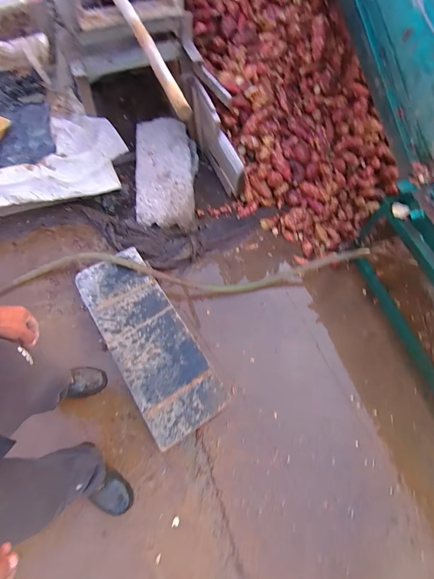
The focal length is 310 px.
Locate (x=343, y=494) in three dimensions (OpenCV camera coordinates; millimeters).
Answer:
(470, 762, 1154)

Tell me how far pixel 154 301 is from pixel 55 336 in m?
0.474

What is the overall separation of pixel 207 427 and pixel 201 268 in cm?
75.3

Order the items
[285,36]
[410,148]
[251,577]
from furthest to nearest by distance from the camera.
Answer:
[285,36] → [410,148] → [251,577]

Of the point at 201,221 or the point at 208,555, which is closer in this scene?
the point at 208,555

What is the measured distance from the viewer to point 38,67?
211.3 centimetres

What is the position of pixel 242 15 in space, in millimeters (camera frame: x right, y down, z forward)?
(129, -1382, 1565)

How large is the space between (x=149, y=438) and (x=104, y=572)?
439mm

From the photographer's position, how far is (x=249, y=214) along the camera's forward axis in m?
1.723

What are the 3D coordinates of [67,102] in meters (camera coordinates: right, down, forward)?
(-0.885, -1.108, 1.841)

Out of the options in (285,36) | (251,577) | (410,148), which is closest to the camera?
(251,577)

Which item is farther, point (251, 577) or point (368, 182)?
point (368, 182)

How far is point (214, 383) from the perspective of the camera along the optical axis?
120.8cm

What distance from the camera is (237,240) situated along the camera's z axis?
166.0cm

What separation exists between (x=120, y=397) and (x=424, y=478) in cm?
125.1

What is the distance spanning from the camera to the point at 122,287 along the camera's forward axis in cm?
141.5

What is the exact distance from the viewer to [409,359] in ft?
4.685

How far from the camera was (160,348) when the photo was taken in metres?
1.294

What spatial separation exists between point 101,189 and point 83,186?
9.1 cm

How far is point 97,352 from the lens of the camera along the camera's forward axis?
1.392 m

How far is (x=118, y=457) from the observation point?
1.196 metres

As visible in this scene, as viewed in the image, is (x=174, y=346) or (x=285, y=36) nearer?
(x=174, y=346)

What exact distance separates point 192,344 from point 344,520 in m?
0.832
